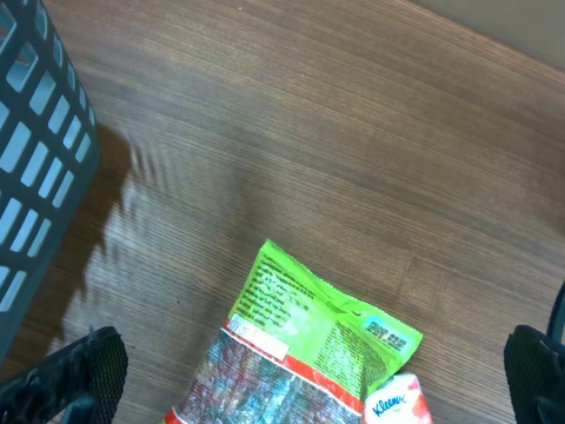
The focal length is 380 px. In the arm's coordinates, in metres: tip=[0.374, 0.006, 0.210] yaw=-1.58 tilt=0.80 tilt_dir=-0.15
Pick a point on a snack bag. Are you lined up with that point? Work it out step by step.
Snack bag: at (310, 348)
Where the gripper would land, going straight down: (276, 346)
Offset right in the image ≈ 0.024 m
Offset up in the image ≈ -0.002 m
Image right, in the arm's axes = (cos(yaw), sin(yaw)) = (cos(-1.58), sin(-1.58)) = (-0.009, -1.000)
Image up, in the arm's axes = (-sin(yaw), cos(yaw)) = (1.000, -0.009)
Move = offset right · image right + offset up · image up = 0.024 · (-0.009, -1.000) + (-0.002) · (1.000, -0.009) = (-0.002, -0.024) m
Target = tip + move = (0.374, 0.006) + (-0.002, -0.024) = (0.372, -0.018) m
Distance to move = √((-0.002)² + (-0.024)²) = 0.024 m
Lined up (within 0.02 m)? 0.024 ≥ 0.02, so no
